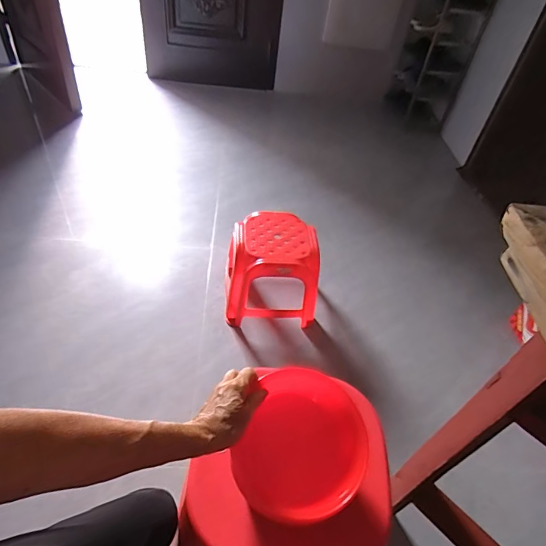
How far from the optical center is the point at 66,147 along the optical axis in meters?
1.982

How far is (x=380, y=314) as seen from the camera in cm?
141.9

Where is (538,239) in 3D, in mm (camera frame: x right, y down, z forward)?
(233, -29, 354)

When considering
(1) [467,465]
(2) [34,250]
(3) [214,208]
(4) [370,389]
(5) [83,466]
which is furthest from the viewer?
(3) [214,208]

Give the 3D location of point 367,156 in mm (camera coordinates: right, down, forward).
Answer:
(523, -642, 2228)

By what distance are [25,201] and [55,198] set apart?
0.169 metres

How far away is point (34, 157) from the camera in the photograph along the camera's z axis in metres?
2.045

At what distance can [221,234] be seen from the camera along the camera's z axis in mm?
1639

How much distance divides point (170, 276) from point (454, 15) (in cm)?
206.9

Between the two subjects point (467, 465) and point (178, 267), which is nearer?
point (467, 465)

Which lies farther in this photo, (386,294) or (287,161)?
(287,161)

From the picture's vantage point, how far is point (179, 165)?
6.442ft

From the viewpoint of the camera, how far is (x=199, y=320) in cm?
129.7

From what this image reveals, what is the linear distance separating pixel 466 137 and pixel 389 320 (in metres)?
1.306

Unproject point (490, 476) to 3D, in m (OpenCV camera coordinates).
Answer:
(0.575, 0.537, 1.065)

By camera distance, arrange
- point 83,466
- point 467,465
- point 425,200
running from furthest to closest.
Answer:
point 425,200, point 467,465, point 83,466

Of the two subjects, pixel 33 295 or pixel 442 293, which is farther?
pixel 442 293

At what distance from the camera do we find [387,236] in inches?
69.21

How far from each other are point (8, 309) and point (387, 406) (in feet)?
3.980

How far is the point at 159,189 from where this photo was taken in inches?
68.75

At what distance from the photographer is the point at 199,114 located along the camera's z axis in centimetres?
237.0

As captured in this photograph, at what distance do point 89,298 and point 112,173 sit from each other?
0.690 m

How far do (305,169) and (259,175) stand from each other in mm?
257
